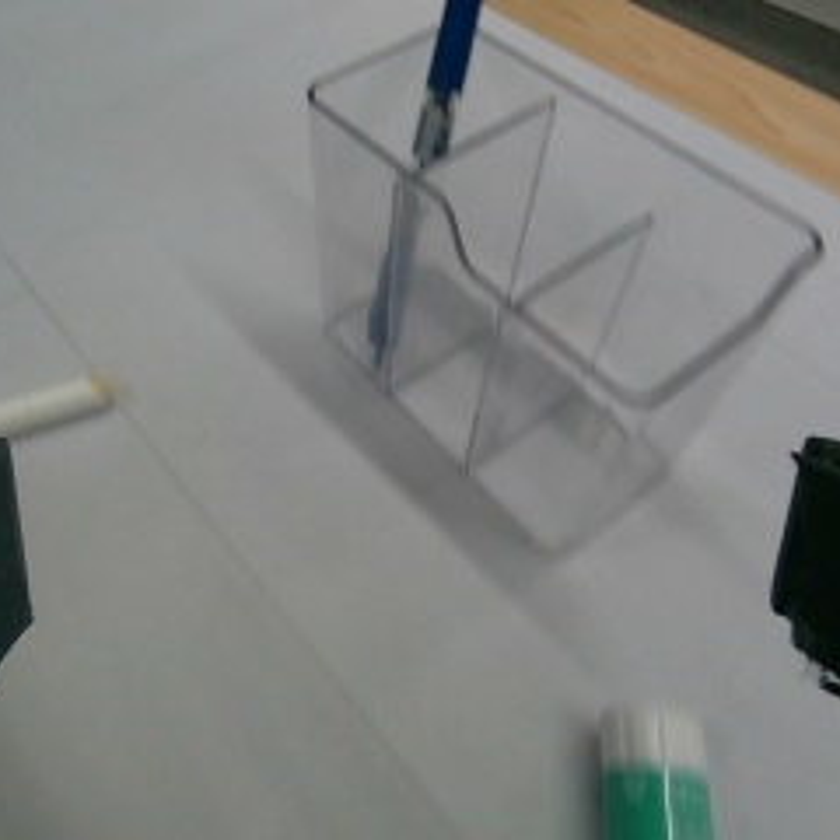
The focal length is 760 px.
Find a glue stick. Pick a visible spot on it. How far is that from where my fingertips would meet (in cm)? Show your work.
Where the fingertips would meet: pixel (387, 477), depth: about 11.2 cm
Glue stick: pixel (659, 771), depth: about 18.1 cm
Forward = object depth - fingertip depth = 18.1 - 11.2 = 6.9 cm
Right of the fingertips: about 7.1 cm
Down from the fingertips: about 7.6 cm
Distance = sqrt(forward^2 + right^2 + down^2) = sqrt(6.9^2 + 7.1^2 + 7.6^2) = 12.5 cm
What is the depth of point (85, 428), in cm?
27.4
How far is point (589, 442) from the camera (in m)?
0.189
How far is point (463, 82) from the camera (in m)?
0.231
